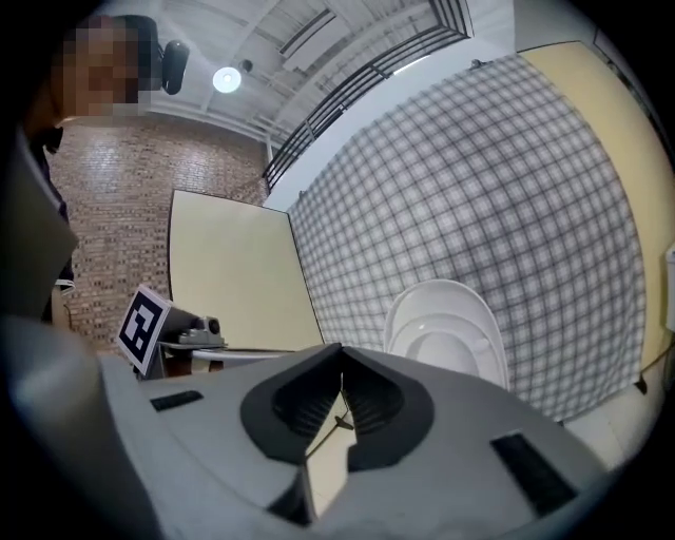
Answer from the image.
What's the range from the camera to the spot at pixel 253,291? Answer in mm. I'd estimate 893 mm.
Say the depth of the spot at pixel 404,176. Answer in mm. Maybe 599 mm.
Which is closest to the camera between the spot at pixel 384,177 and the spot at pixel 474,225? The spot at pixel 474,225, it seems.
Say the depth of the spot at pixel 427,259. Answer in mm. Close to 582 mm.
